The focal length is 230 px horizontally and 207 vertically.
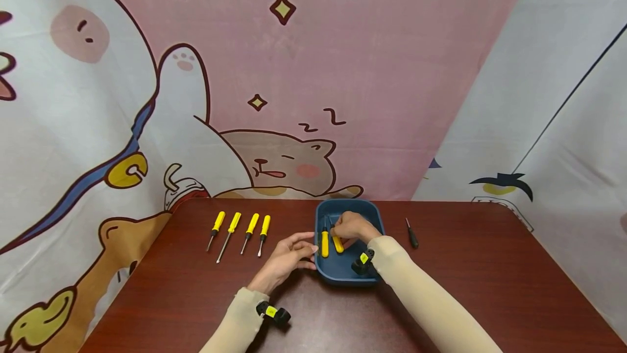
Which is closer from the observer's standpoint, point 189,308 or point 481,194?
point 189,308

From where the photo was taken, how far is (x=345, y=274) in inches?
20.22

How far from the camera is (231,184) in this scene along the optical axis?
70.4 centimetres

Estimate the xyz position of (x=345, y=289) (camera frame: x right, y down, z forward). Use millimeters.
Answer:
(83, 270, 504)

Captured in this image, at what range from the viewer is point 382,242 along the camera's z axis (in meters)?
0.435

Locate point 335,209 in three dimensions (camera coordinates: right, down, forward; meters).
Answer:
(0.078, 0.097, 0.638)

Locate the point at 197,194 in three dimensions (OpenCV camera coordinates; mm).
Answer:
(-356, 59, 750)

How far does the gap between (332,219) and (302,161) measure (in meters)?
0.203

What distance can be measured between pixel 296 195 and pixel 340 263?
0.267 meters

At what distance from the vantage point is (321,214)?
63.5cm

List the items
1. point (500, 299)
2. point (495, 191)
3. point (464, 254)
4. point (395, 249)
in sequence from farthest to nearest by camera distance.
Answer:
point (495, 191), point (464, 254), point (500, 299), point (395, 249)

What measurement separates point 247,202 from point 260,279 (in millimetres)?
339

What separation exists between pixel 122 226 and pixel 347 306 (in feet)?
1.771

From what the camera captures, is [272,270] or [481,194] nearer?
[272,270]

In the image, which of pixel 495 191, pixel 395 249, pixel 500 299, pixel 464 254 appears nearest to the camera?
pixel 395 249

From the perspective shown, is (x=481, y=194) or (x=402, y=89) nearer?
(x=402, y=89)

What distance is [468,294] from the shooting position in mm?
474

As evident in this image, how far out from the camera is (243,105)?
49.5 centimetres

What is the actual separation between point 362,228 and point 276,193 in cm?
32.9

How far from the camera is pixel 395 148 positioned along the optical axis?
1.840 ft

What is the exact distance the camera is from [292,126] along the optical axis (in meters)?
0.528

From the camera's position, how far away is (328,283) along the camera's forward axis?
1.689 feet

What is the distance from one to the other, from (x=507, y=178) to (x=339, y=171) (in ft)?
1.479
